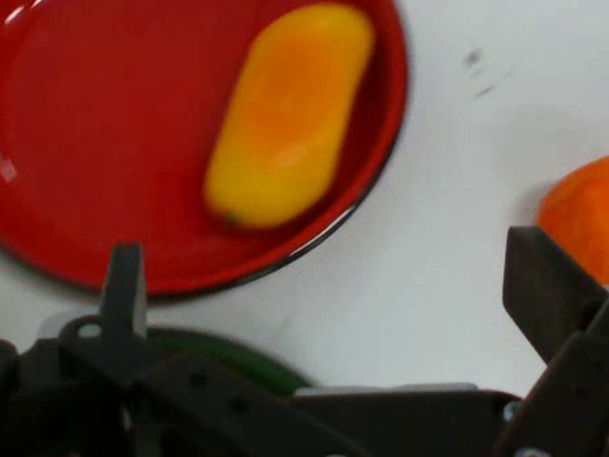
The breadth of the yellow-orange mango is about 5 centimetres.
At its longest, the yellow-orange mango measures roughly 12 centimetres.
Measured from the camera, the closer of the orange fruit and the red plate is the orange fruit.
